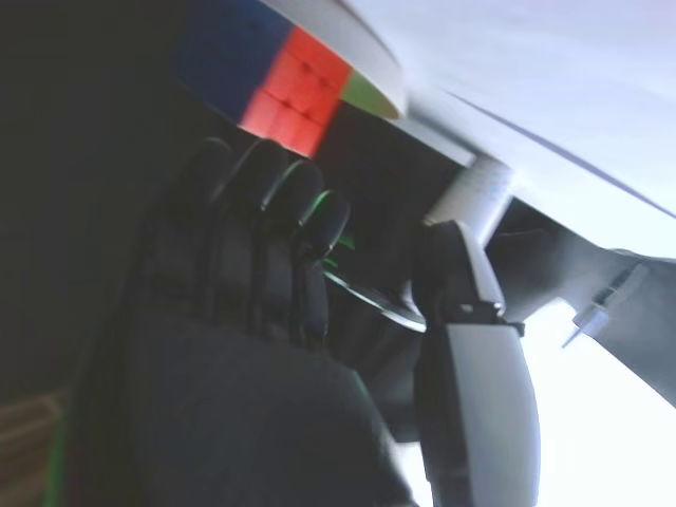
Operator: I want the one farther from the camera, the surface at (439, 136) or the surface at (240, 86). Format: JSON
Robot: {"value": "surface at (439, 136)"}
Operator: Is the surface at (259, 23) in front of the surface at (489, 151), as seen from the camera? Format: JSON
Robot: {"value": true}
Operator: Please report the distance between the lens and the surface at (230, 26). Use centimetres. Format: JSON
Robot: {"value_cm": 23}
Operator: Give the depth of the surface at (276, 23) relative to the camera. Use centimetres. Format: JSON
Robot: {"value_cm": 22}
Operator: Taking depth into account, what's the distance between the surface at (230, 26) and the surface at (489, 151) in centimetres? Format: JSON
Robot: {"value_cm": 23}
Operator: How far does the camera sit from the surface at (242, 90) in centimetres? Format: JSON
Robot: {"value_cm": 23}
